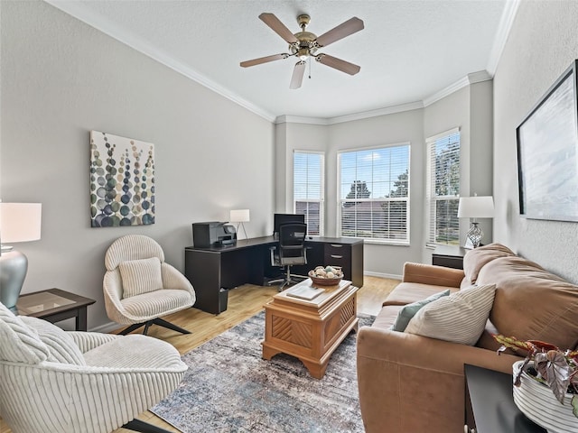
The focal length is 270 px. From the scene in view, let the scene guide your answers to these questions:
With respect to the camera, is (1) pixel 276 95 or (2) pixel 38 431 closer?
(2) pixel 38 431

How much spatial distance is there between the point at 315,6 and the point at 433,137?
9.30 ft

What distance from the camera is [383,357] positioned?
130 cm

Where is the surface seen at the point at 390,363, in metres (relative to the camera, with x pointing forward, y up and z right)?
(1.29, -0.70, 0.48)

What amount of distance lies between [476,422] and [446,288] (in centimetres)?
201

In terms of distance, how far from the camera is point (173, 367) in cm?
138

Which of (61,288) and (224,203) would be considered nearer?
(61,288)

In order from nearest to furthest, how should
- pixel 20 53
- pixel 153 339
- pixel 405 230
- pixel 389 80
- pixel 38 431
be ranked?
1. pixel 38 431
2. pixel 153 339
3. pixel 20 53
4. pixel 389 80
5. pixel 405 230

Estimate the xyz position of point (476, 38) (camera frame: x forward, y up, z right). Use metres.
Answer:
(2.81, 1.85, 1.94)

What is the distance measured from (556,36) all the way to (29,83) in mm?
3508

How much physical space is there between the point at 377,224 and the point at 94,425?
15.2 feet

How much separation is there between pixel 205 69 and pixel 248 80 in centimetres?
60

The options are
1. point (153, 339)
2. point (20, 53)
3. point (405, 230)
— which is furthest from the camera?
point (405, 230)

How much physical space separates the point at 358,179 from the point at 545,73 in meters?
3.57

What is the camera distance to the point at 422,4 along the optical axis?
235cm

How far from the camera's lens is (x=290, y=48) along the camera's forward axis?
8.27 ft

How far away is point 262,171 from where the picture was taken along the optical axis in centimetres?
498

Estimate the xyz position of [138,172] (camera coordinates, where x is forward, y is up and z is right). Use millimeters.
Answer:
(2922, 472, -1619)

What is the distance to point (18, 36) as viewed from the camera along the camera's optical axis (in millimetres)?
2078

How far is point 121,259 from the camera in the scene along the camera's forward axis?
2.62 metres

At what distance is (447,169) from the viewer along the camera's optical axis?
13.4 ft

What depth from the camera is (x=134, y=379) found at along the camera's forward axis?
1190mm

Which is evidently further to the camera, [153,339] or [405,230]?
[405,230]
